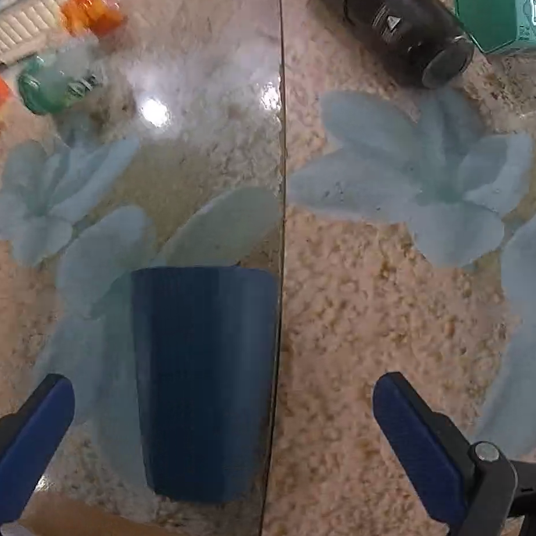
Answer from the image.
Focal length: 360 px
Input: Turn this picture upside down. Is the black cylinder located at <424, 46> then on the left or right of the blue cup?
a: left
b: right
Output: a
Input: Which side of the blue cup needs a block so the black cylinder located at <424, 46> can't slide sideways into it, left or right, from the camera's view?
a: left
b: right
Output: b
